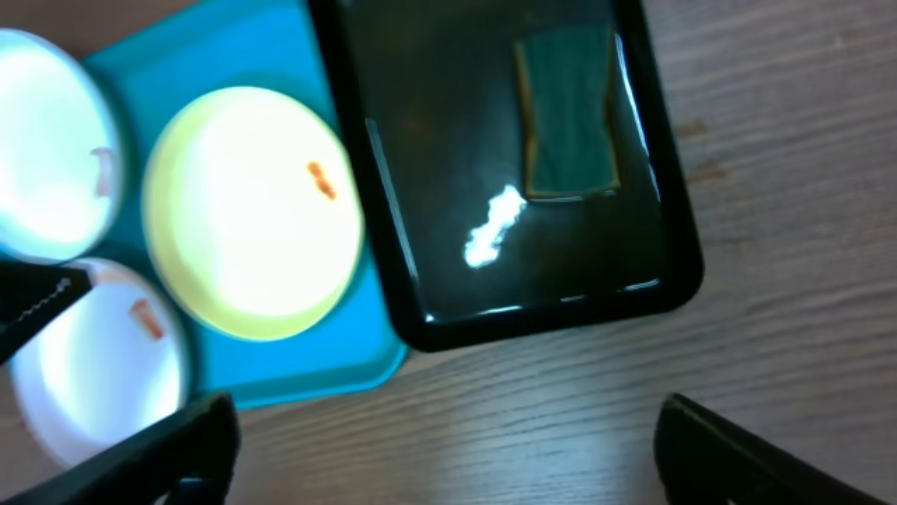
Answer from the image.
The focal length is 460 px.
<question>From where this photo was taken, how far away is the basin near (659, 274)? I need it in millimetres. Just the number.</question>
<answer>281</answer>
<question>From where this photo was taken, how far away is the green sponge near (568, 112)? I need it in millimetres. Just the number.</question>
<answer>261</answer>
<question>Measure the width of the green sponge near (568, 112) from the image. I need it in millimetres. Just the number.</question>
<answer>46</answer>
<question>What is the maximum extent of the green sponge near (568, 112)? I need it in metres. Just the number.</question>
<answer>0.099</answer>
